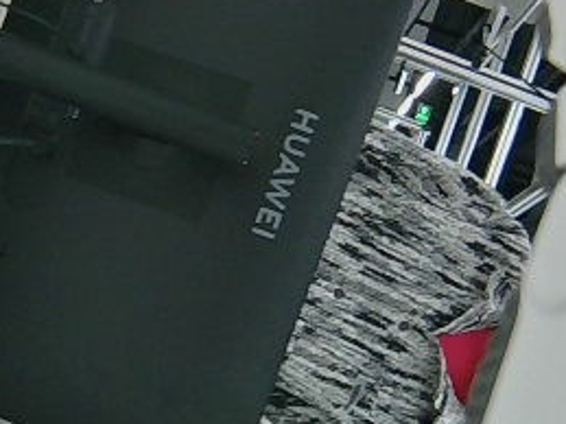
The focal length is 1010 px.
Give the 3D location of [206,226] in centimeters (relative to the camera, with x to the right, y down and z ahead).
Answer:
(-6.0, 1.1, 80.5)

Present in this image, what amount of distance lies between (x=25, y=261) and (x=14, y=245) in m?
0.02

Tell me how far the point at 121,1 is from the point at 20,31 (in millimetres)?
88

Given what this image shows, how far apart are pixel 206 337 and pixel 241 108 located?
0.18 m

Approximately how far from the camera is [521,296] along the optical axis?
0.12 meters

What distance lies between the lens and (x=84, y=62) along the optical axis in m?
0.82

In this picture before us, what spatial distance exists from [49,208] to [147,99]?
0.14 m

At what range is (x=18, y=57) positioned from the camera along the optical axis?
734 millimetres

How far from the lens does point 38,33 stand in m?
0.83

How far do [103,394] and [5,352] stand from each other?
0.09 meters

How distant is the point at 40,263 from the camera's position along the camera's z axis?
0.81 m

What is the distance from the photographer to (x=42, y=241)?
0.81 m

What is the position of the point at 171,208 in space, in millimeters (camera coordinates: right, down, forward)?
(-89, -3, 807)

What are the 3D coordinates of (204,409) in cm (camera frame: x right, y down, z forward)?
(-6.1, 15.5, 78.6)

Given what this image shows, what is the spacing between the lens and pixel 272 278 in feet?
2.62

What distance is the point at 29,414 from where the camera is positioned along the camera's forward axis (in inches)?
31.19

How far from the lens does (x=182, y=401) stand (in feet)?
2.58

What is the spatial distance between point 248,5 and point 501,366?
0.74m
